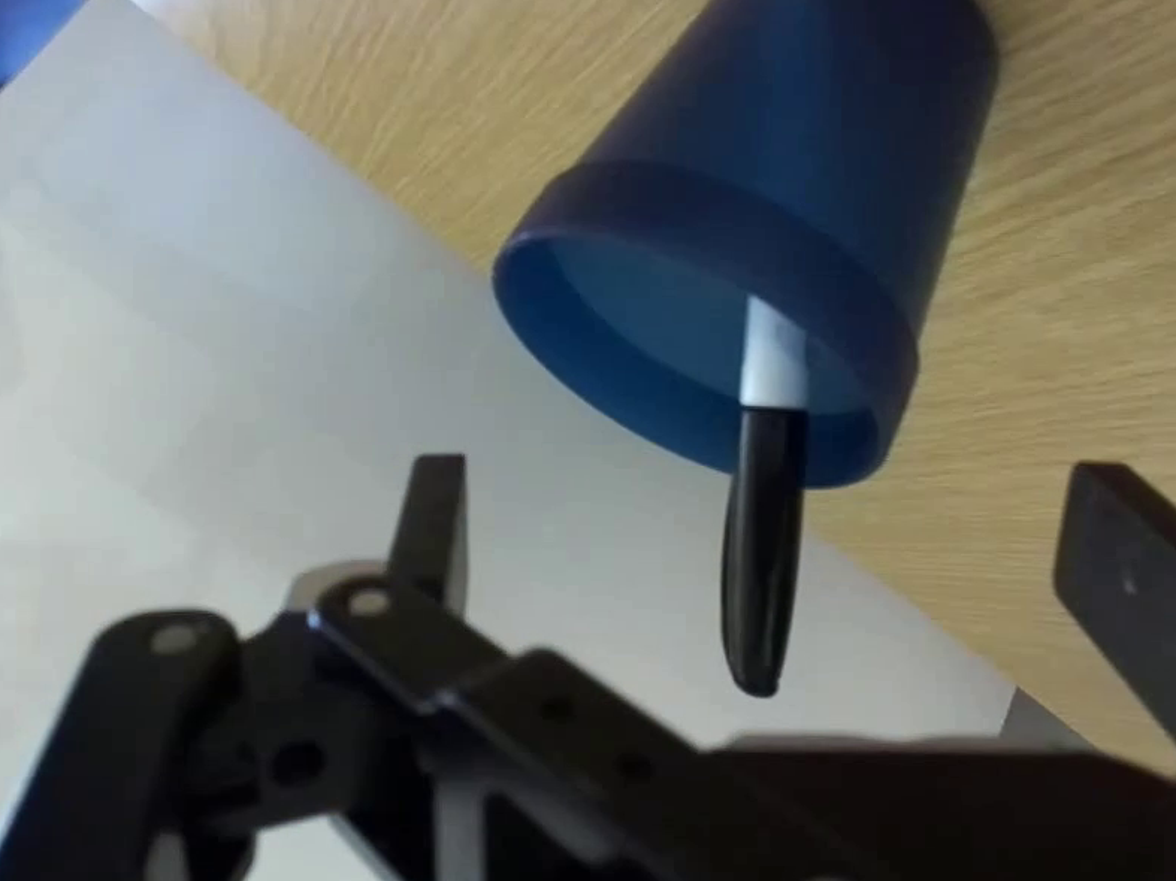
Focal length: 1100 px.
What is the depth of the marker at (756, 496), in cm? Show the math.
Physical size ≈ 1.3 cm
Edges: (729, 494), (802, 501)
Apparent size = √((802 − 729)² + (501 − 494)²) = 73 px
Depth = focal length × physical size / apparent size = 1100 × 1.3 / 73 = 19.6 cm
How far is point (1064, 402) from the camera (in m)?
0.29
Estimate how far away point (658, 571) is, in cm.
61.2
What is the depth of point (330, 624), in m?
0.11
